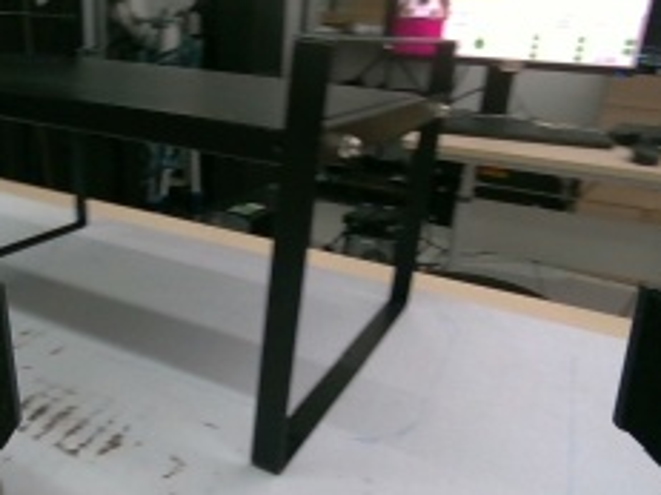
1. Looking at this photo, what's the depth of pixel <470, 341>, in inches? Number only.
16.1
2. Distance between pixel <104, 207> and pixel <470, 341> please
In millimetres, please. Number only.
440
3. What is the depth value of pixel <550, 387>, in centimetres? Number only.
36.6
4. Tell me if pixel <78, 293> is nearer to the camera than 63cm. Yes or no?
Yes
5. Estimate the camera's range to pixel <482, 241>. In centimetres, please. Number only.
174.8
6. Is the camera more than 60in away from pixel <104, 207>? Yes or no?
No
